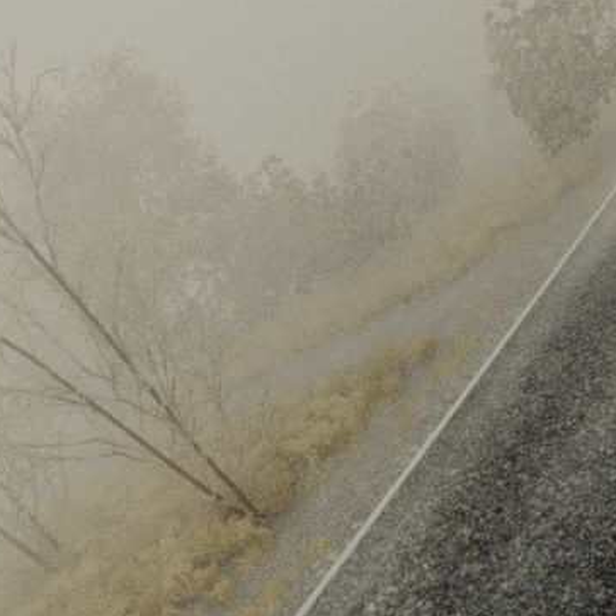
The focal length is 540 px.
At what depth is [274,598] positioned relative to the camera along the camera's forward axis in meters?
6.44

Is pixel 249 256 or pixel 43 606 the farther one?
pixel 249 256

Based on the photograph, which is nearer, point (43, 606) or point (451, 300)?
point (43, 606)

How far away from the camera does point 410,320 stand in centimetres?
1442

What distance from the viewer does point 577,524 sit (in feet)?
13.8

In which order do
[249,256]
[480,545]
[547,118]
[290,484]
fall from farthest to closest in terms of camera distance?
[249,256]
[547,118]
[290,484]
[480,545]

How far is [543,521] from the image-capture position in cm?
451

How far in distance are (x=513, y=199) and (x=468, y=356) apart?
11.0 metres

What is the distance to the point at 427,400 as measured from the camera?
29.3 ft

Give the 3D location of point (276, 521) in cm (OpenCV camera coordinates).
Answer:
(-47, 338, 836)

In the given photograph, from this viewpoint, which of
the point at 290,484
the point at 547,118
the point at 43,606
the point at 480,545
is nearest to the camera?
the point at 480,545

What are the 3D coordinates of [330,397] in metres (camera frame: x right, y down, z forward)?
(0.53, 1.92, 11.38)

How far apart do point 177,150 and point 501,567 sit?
21966 mm

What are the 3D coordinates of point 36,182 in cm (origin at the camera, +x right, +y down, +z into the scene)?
(-340, -153, 784)

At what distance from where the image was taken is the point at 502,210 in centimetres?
1783

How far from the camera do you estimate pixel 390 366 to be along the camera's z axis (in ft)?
36.1

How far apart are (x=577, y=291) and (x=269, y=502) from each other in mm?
6061

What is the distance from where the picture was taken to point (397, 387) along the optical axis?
9898 mm

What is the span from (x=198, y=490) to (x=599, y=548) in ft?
30.5

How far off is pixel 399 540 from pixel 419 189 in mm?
24580

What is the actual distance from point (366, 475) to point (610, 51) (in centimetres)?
1521

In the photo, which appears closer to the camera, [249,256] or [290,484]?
[290,484]

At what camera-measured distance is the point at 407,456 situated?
758 cm
